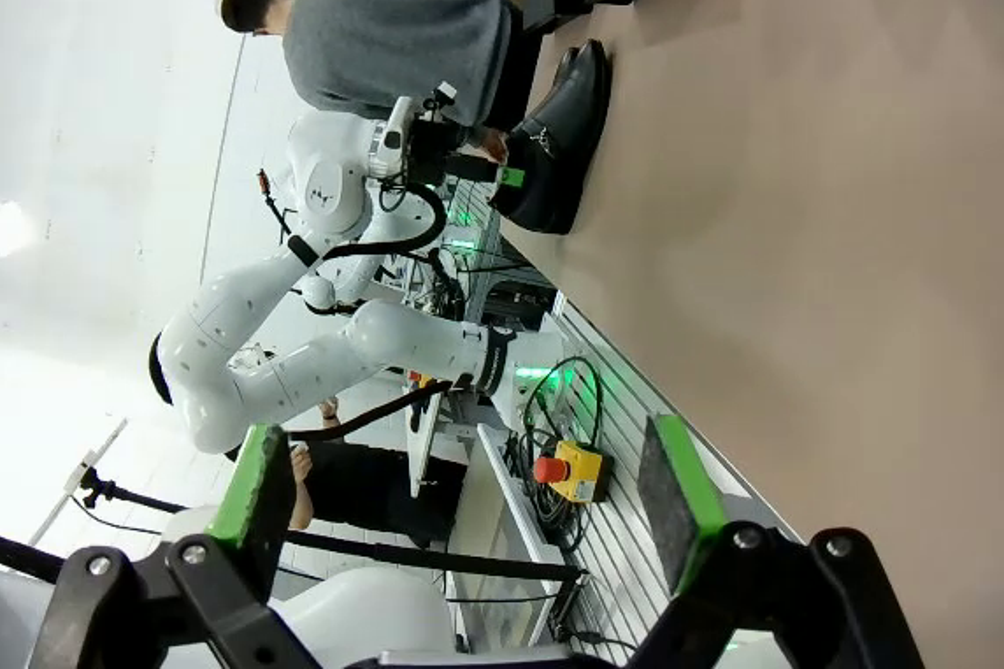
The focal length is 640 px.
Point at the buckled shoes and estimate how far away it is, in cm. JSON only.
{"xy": [557, 143], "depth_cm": 80.7}
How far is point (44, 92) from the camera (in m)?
4.514
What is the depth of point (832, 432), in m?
0.309
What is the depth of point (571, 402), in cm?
105.6
